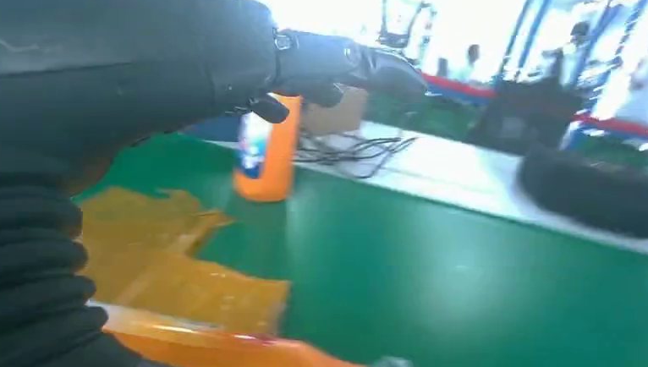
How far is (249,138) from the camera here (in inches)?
19.88

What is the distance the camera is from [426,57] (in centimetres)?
327.6

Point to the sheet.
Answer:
(178, 274)

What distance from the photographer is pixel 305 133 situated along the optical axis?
89.5cm

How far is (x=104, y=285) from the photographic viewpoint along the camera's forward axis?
0.318m

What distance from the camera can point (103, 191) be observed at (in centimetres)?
48.5
